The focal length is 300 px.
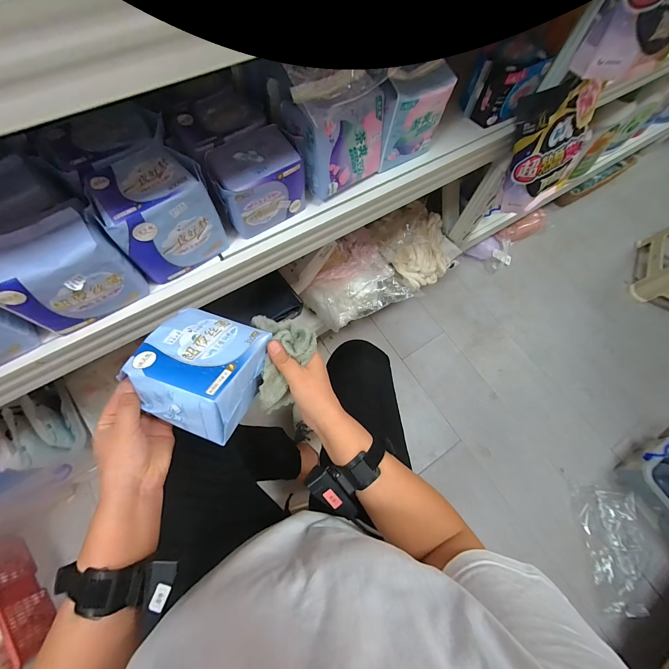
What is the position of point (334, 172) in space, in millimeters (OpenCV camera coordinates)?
(0, -244, 457)

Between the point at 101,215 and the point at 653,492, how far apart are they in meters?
1.303

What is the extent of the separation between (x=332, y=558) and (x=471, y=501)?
812mm

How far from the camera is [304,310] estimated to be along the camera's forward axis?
0.897 meters

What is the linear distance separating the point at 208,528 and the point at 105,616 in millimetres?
218

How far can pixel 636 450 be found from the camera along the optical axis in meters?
0.881

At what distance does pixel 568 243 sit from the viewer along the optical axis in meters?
1.090

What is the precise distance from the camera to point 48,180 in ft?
1.138

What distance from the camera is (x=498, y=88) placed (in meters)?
0.510

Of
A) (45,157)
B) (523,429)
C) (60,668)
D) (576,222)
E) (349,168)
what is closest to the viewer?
(60,668)

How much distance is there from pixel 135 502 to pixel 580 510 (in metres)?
1.127

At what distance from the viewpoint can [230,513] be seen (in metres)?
0.522

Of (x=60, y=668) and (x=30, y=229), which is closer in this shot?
(x=60, y=668)

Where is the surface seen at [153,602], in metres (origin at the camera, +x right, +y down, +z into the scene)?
(-0.168, 0.248, 0.280)

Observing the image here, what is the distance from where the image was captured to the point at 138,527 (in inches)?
11.87

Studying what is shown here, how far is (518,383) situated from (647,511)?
43.7cm

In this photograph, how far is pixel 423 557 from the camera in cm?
33.0

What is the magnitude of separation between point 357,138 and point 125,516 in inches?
21.25

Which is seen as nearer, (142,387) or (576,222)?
(142,387)

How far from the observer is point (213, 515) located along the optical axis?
0.501m

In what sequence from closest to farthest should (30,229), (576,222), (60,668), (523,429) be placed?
(60,668)
(30,229)
(523,429)
(576,222)

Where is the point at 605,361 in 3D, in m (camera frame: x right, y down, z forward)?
(0.936, 0.093, 1.049)

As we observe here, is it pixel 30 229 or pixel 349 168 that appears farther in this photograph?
pixel 349 168
